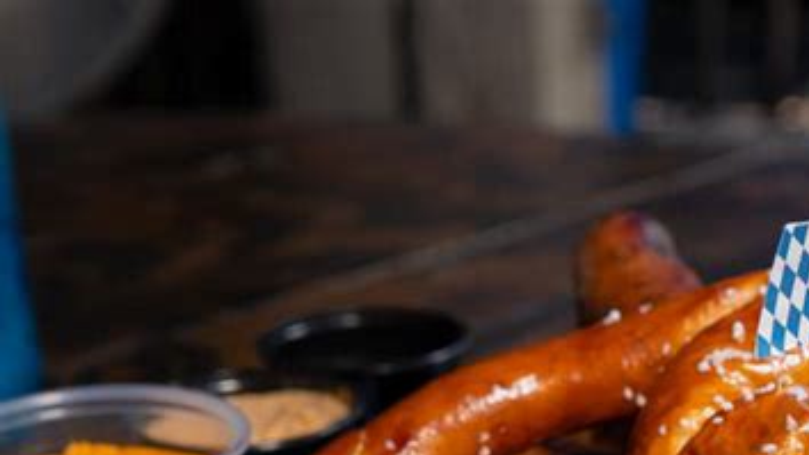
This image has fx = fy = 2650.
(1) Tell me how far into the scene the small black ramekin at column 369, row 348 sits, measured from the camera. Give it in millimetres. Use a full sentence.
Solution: The distance from the camera to the small black ramekin at column 369, row 348 is 870 mm.
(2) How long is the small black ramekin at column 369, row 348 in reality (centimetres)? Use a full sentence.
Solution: Taking its longest dimension, the small black ramekin at column 369, row 348 measures about 6.8 cm.
